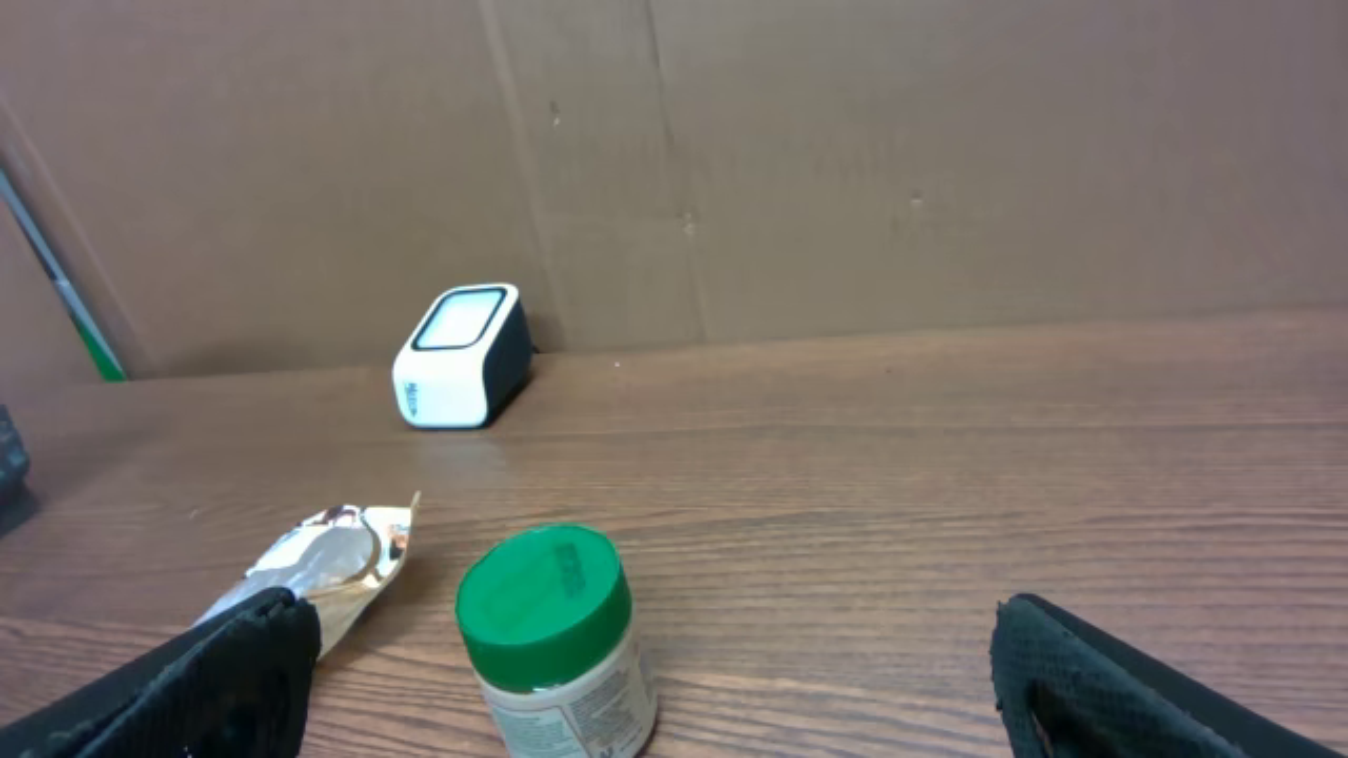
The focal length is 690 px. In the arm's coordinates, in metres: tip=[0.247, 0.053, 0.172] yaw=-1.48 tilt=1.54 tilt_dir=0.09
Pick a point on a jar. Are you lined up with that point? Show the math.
Jar: at (544, 596)
Where the gripper would land, going straight down: below the image
Error right in the image ≈ -0.066 m
Error up in the image ≈ 0.124 m
Image right, in the arm's axes = (cos(yaw), sin(yaw)) = (cos(-1.48), sin(-1.48)) = (0.091, -0.996)
Image up, in the arm's axes = (-sin(yaw), cos(yaw)) = (0.996, 0.091)
Move = error right × image right + error up × image up = -0.066 × (0.091, -0.996) + 0.124 × (0.996, 0.091) = (0.117, 0.077) m
New position = tip + move = (0.247, 0.053) + (0.117, 0.077) = (0.364, 0.130) m
Distance to move = √(0.117² + 0.077²) = 0.140 m
Lined up (within 0.02 m)? 0.140 ≥ 0.02, so no
